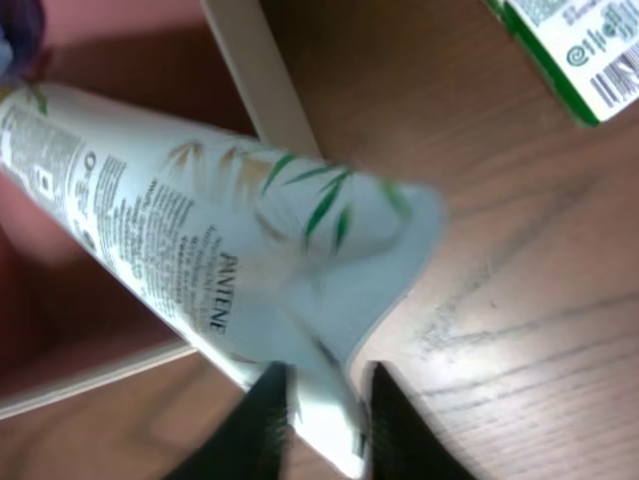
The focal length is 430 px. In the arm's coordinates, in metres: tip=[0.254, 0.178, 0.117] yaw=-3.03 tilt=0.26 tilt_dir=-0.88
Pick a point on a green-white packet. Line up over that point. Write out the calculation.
Green-white packet: pixel (607, 46)
Spot straight below the gripper: (362, 254)
Offset right in the image ≈ 0.092 m
Offset up in the image ≈ 0.091 m
Image right, in the arm's axes = (cos(yaw), sin(yaw)) = (cos(-3.03), sin(-3.03)) = (-0.994, -0.111)
Image up, in the arm's axes = (-sin(yaw), cos(yaw)) = (0.111, -0.994)
Move = offset right · image right + offset up · image up = 0.092 · (-0.994, -0.111) + 0.091 · (0.111, -0.994) = (-0.081, -0.101) m
Goal = tip + move = (0.254, 0.178) + (-0.081, -0.101) = (0.173, 0.077) m
Distance to move = √((-0.081)² + (-0.101)²) = 0.129 m
Lined up to begin with (within 0.02 m)? 0.129 ≥ 0.02, so no
